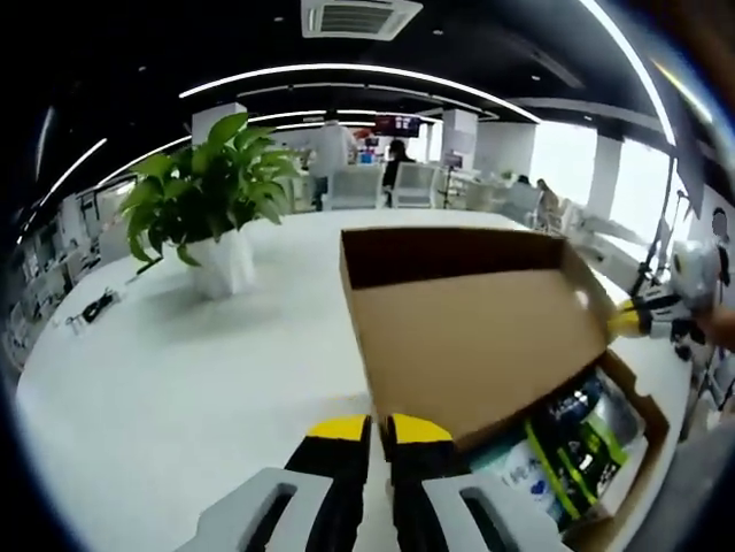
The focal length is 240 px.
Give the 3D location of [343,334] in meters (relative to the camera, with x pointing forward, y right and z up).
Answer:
(0.348, -0.052, -0.047)

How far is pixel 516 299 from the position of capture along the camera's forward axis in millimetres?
220

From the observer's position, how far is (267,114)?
13.838 ft

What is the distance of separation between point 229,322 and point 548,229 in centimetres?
422.8

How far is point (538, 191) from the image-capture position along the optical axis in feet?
7.454

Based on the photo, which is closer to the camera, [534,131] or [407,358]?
[407,358]

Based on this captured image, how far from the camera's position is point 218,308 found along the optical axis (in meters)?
0.378

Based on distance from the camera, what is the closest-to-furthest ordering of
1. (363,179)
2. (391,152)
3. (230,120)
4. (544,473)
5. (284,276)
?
(544,473), (230,120), (284,276), (363,179), (391,152)

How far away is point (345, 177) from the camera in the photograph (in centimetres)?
180.9

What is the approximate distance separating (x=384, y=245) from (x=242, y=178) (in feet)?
0.795

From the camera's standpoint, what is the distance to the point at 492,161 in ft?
15.237

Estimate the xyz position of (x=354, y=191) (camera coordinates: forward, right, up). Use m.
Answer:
(1.887, -0.214, 0.921)

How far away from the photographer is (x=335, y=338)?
33.9cm

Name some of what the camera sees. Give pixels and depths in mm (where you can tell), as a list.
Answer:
- white table [172, 380]
- brown cardboard shoe box [643, 420]
- potted green plant [213, 201]: 294 mm

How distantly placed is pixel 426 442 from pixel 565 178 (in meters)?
5.341

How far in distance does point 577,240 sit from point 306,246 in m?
4.610

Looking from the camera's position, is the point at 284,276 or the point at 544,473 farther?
the point at 284,276

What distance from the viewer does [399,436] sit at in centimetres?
8.4
